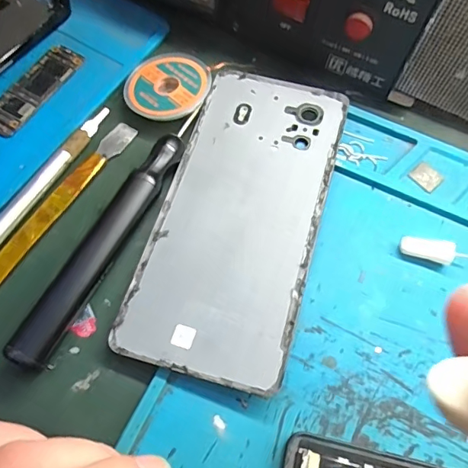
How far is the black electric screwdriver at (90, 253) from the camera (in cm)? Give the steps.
Opposite edges: (200, 105), (18, 364)
True span across the line of sight: about 14.3 cm
Span in the image = sqrt((200 - 18)^2 + (364 - 105)^2) = 317 px
Focal length: about 480 px
Distance from the camera = focal length * true span / span in the image = 480 * 14.3 / 317 = 21.7 cm
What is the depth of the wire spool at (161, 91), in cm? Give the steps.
Opposite edges: (123, 87), (210, 86)
True span across the line of sight: about 4.6 cm
Span in the image = sqrt((210 - 123)^2 + (87 - 86)^2) = 87 px
Distance from the camera = focal length * true span / span in the image = 480 * 4.6 / 87 = 25.4 cm
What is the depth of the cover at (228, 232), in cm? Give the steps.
Opposite edges: (265, 77), (191, 374)
True span across the line of sight: about 14.6 cm
Span in the image = sqrt((265 - 191)^2 + (374 - 77)^2) = 306 px
Distance from the camera = focal length * true span / span in the image = 480 * 14.6 / 306 = 22.9 cm
